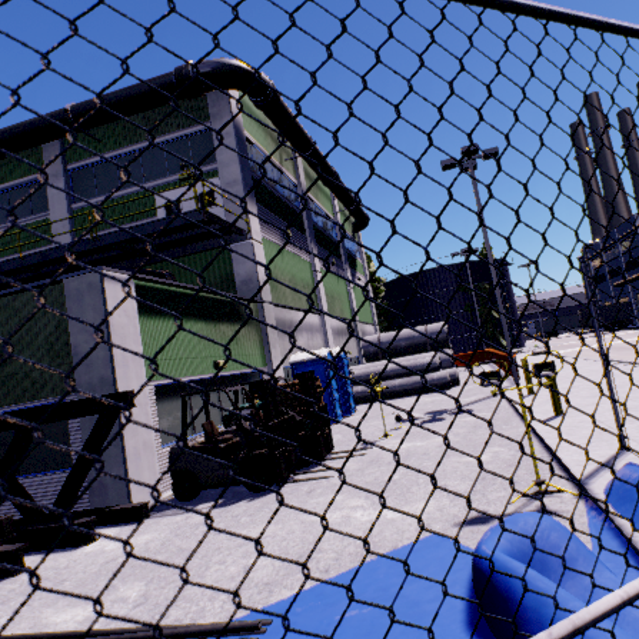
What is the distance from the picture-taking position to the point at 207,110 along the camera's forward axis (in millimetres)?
19029

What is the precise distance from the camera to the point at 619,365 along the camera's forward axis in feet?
58.1

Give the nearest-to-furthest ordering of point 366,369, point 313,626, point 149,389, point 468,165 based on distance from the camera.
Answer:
point 313,626, point 149,389, point 468,165, point 366,369

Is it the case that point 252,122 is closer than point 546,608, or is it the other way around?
point 546,608

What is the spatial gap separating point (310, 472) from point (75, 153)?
722 inches

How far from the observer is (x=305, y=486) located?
9.12 m

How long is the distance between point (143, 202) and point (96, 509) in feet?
44.8

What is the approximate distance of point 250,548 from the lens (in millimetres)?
6402

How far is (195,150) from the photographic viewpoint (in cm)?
1928

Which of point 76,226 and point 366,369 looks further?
point 366,369

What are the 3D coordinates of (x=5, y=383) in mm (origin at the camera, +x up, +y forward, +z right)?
(-1415, 10933, -6908)

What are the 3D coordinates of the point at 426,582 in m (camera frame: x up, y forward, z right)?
(-2.49, 4.29, 1.03)

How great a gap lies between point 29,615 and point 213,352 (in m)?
8.68

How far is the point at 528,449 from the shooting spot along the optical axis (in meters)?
8.42

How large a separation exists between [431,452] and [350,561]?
500 centimetres

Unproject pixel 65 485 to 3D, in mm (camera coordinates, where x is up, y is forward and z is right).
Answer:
(-3280, 9671, -4983)

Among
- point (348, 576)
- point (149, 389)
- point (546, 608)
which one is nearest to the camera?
point (546, 608)

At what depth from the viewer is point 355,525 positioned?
640 cm

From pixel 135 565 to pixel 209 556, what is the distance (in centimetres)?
114

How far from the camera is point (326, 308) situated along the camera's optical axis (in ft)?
85.6

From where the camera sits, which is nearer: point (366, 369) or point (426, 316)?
point (366, 369)

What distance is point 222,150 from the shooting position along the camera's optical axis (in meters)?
18.5

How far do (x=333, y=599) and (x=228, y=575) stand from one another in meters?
1.82
